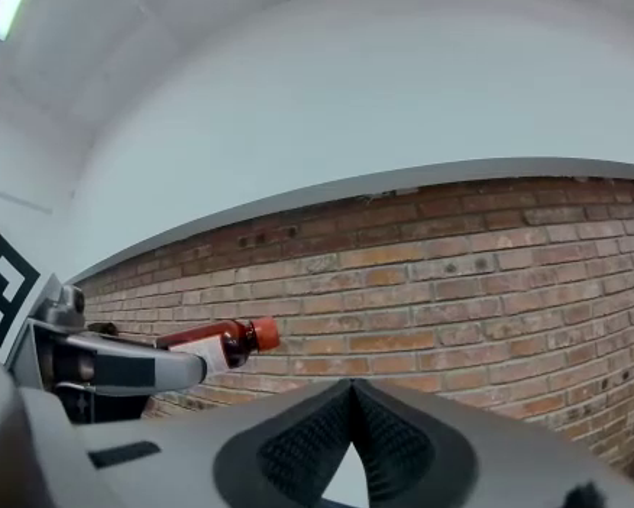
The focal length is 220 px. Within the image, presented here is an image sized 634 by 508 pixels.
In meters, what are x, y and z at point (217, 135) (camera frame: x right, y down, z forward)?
(-0.387, -0.452, 0.777)

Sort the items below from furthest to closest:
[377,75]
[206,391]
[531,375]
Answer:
[206,391], [377,75], [531,375]

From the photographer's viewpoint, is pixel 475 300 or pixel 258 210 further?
pixel 258 210

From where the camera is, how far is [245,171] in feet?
2.17

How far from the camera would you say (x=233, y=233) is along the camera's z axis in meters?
0.80

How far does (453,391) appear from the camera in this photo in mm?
425

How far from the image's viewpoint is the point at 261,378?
2.073 feet

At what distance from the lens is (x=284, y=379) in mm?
602

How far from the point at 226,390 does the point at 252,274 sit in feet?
1.38

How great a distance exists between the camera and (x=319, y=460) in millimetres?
64

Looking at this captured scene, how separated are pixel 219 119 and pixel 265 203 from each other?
50.6cm

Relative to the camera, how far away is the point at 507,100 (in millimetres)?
416

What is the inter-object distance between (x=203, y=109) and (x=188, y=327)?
3.123 ft

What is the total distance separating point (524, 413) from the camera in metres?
0.33

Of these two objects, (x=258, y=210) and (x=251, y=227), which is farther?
(x=251, y=227)

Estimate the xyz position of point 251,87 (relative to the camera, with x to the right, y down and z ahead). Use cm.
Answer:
(-28.9, -68.3, 79.5)

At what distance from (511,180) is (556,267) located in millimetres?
290

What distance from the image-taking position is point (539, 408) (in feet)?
1.03

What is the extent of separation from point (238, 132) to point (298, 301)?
625 millimetres

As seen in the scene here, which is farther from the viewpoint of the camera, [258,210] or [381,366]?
[258,210]

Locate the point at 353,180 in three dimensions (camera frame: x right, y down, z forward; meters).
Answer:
(0.089, -0.186, 0.530)

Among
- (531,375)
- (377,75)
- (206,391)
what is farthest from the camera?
(206,391)

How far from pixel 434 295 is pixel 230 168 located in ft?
2.38
